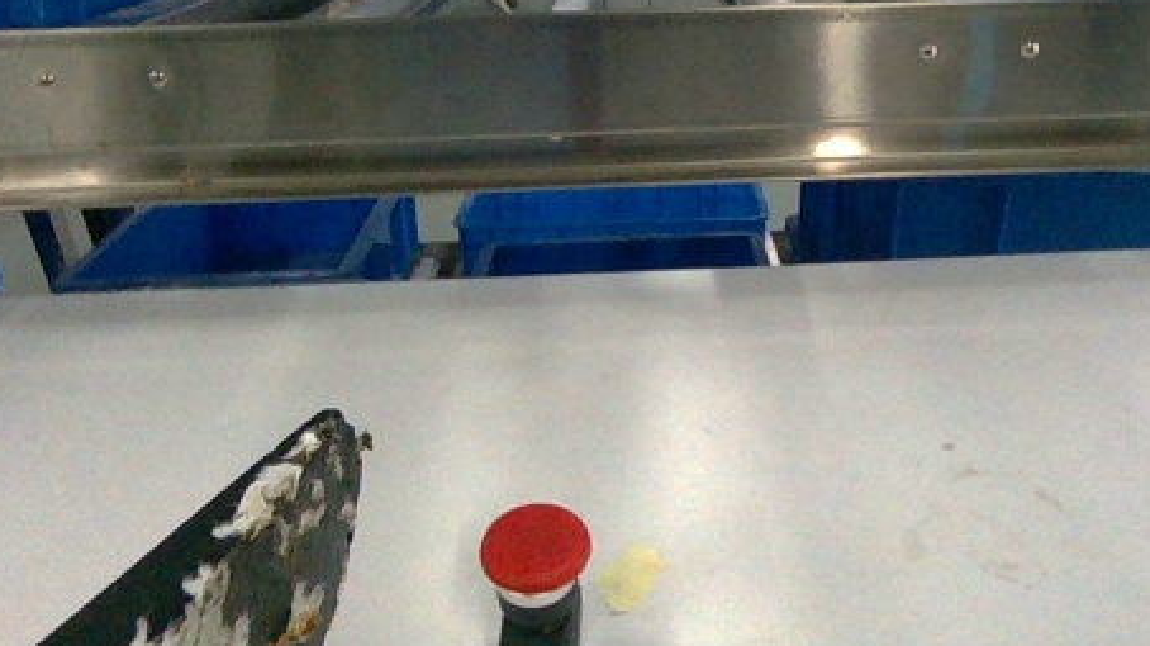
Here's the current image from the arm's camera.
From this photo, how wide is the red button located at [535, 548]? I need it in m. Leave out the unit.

0.037

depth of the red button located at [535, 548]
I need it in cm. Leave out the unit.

34.7

